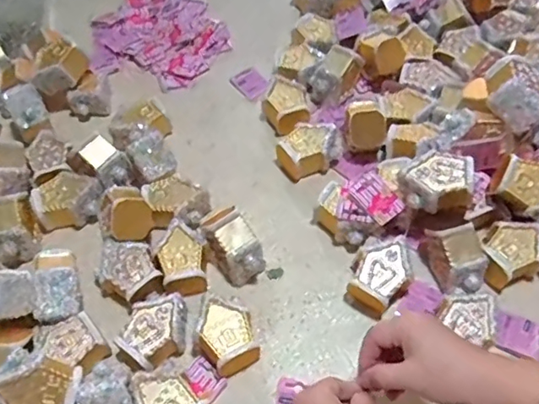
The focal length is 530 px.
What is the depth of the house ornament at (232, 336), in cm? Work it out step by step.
Opposite edges: (223, 299), (223, 377)
True span ≈ 8.7 cm
Apparent span = 377 − 299 = 78 px
Depth = focal length × true span / apparent span = 530 × 8.7 / 78 = 59.1 cm
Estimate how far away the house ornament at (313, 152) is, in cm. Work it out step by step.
Opposite edges: (275, 151), (342, 151)
True span ≈ 9.3 cm
Apparent span = 342 − 275 = 67 px
Depth = focal length × true span / apparent span = 530 × 9.3 / 67 = 73.6 cm
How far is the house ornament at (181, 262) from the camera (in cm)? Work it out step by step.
Opposite edges: (177, 219), (183, 295)
True span ≈ 9.2 cm
Apparent span = √((183 − 177)² + (295 − 219)²) = 76 px
Depth = focal length × true span / apparent span = 530 × 9.2 / 76 = 64.2 cm
